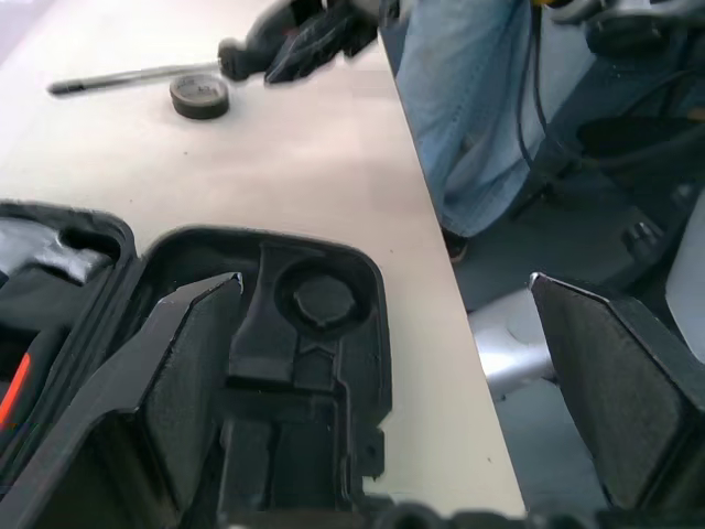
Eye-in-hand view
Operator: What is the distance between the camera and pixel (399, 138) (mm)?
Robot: 404 millimetres.
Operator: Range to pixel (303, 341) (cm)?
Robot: 23.4 centimetres.
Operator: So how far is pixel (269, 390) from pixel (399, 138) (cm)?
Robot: 27.2 centimetres.
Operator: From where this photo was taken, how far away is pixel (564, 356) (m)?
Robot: 0.091 metres.
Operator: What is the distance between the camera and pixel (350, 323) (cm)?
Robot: 24.6 centimetres.
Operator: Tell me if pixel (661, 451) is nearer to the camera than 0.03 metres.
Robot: No.
